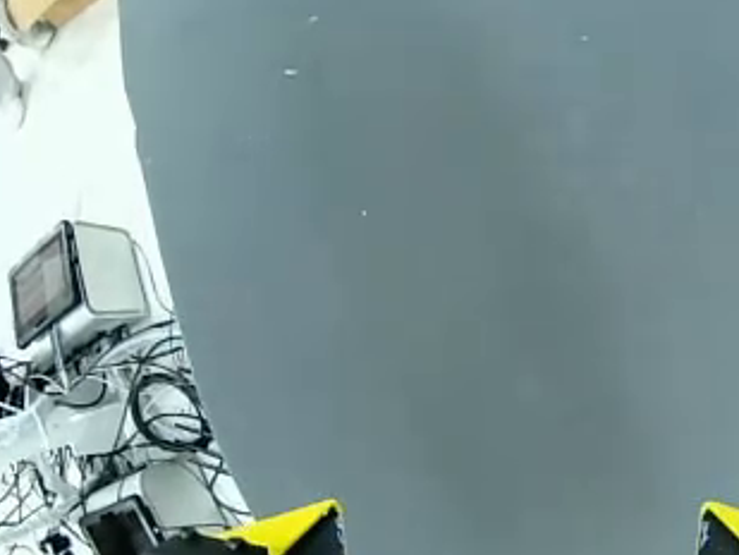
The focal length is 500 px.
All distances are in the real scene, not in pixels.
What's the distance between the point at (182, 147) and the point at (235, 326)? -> Best guess: 14.6 centimetres.
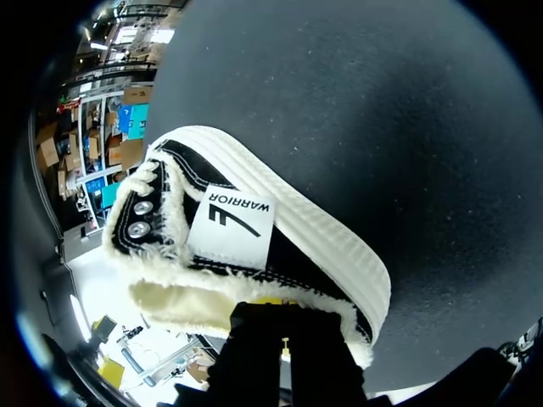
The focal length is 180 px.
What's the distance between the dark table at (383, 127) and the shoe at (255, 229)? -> Best guess: 7.5 centimetres.
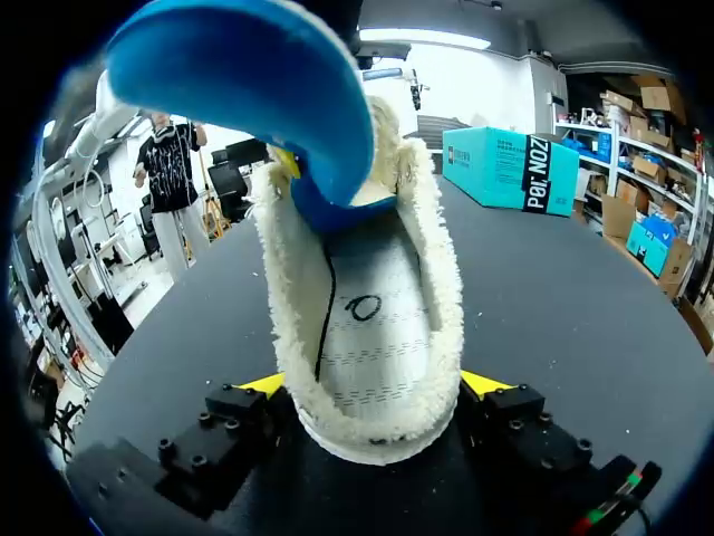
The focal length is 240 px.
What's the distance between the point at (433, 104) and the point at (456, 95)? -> Best guess: 39.5 centimetres.
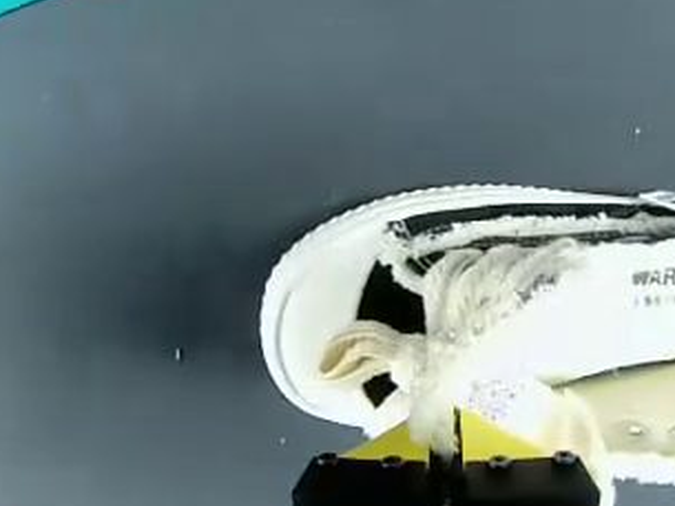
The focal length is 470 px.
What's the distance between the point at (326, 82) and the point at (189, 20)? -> Best guess: 9.4 centimetres.
